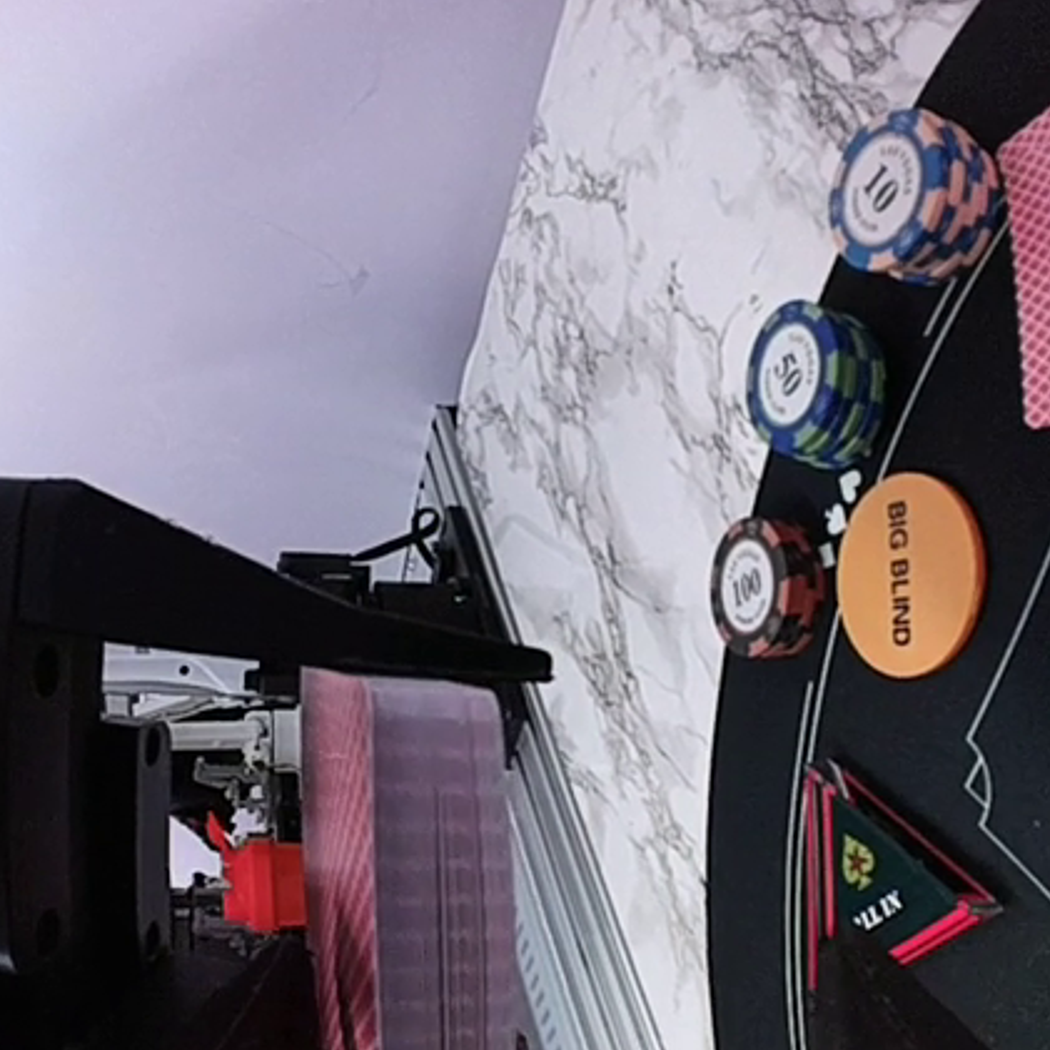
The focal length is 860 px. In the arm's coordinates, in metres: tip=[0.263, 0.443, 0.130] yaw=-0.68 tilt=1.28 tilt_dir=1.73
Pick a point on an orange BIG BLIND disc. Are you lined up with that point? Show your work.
Orange BIG BLIND disc: pixel (914, 574)
Going straight down, the gripper lands at: (567, 981)
Gap right in the picture: about -0.046 m (as if seen from straight overhead; perspective puts the point's pixel right of the landing spot)
Gap up in the picture: about 0.065 m
Picture right, in the arm's axes = (cos(yaw), sin(yaw)) = (cos(-0.68), sin(-0.68)) = (0.778, -0.629)
Picture up, in the arm's axes = (-sin(yaw), cos(yaw)) = (0.629, 0.778)
Move = gap right * picture right + gap up * picture up = -0.046 * (0.778, -0.629) + 0.065 * (0.629, 0.778) = (0.005, 0.080) m
Goal = tip + move = (0.263, 0.443) + (0.005, 0.080) = (0.268, 0.523) m
Distance to move = sqrt(0.005^2 + 0.080^2) = 0.080 m
Lined up (within 0.02 m)? 0.080 >= 0.02, so no
